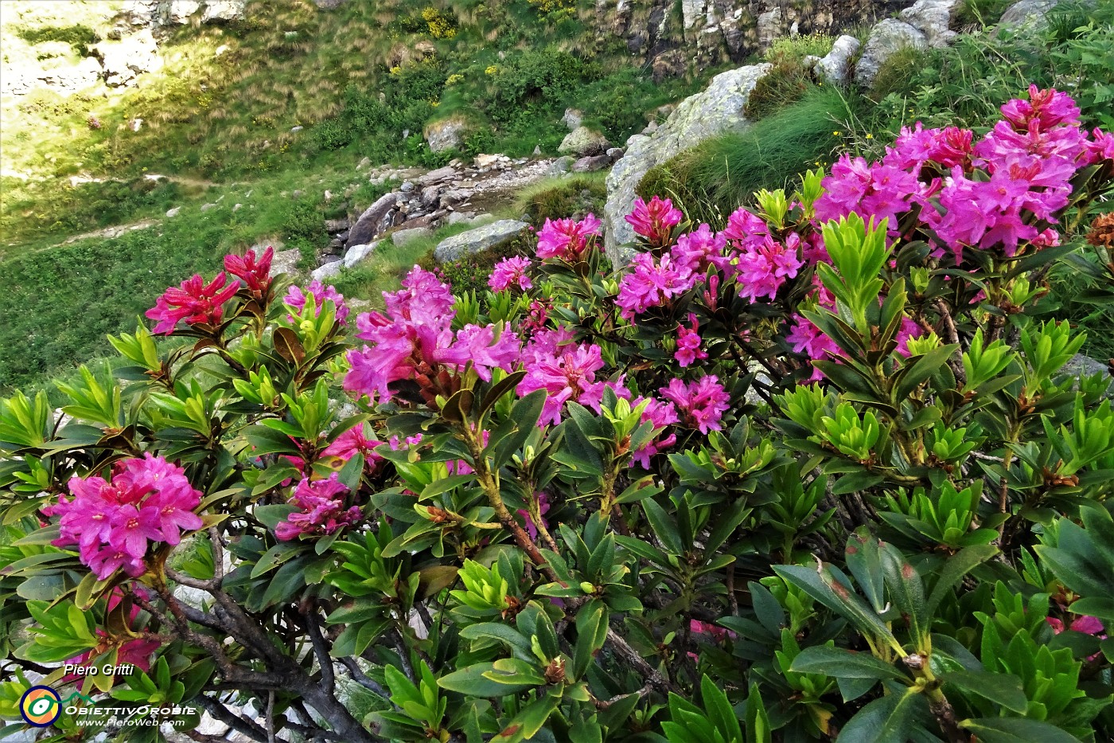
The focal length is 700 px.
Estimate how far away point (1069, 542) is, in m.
0.568
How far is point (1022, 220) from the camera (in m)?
0.714
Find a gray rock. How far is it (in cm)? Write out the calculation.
Location: (673, 142)
Opposite edges: (604, 242), (762, 64)
Size in pixels = √((762 − 604)² + (242 − 64)²) = 238 px
Actual size ≈ 85.0 cm
Distance from the camera = focal length × actual size / size in pixels = 700 × 85.0 / 238 = 250.0 cm
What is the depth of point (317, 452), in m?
0.764
